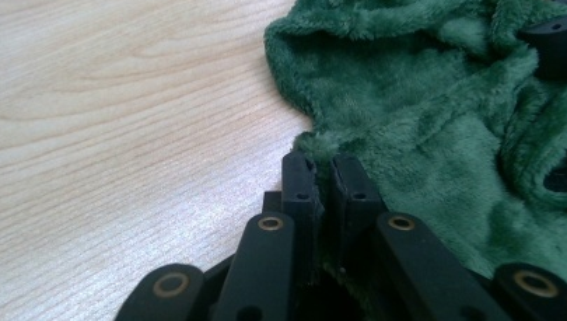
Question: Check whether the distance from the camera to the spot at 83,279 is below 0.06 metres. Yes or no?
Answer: no

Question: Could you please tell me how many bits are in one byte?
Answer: Eight bits.

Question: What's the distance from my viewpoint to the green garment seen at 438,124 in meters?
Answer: 0.096 metres

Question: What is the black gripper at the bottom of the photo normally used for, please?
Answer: It is normally used for grasping and moving objects.

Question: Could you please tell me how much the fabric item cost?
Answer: Can't tell from the photo.

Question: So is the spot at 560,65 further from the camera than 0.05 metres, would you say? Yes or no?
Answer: yes

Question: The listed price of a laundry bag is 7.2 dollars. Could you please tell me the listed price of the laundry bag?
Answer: The listed price of the laundry bag is 7.2 dollars.

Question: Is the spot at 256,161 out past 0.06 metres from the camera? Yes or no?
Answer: yes

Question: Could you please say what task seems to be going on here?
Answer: The gripper seems to be handling a soft green cloth on a table, perhaps to move or fold it.

